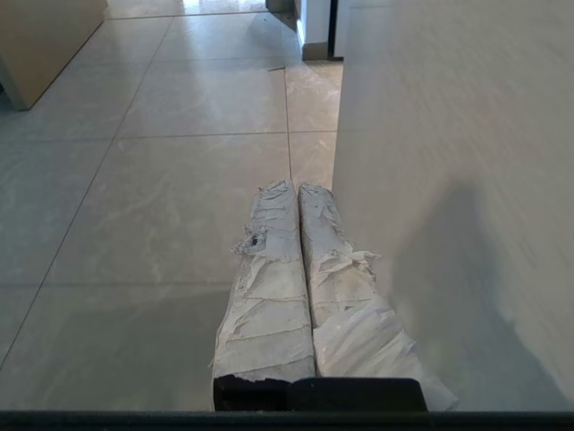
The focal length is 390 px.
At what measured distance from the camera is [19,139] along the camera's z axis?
4.300 ft

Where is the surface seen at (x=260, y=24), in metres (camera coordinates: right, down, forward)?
(-0.144, -1.008, 2.043)

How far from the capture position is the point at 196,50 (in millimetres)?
1818

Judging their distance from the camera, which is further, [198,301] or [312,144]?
[312,144]

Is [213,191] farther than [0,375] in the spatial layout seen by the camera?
Yes

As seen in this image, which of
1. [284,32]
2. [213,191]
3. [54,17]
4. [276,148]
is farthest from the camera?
[284,32]

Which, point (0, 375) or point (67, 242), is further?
point (67, 242)

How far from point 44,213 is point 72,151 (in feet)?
0.968

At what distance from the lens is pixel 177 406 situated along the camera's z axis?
2.272 feet

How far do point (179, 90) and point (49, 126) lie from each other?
506 mm

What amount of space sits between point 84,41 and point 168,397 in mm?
1888

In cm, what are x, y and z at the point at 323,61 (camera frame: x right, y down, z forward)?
(15.6, -67.7, 171.7)

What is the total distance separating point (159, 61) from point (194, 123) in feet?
1.945

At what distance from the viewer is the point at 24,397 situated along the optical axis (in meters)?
0.700

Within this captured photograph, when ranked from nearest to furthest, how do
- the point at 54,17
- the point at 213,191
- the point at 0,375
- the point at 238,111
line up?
the point at 0,375 < the point at 213,191 < the point at 238,111 < the point at 54,17

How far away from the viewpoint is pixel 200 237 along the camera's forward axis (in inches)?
38.81

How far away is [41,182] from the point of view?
114.0 centimetres

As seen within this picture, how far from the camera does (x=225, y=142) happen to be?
1.283m

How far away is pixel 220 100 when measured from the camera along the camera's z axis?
1480mm

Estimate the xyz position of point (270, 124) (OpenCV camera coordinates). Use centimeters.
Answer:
(-6.0, -31.9, 135.8)

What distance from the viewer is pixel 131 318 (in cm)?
82.0

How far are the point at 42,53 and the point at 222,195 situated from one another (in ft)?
3.671

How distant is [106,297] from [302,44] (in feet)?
4.602
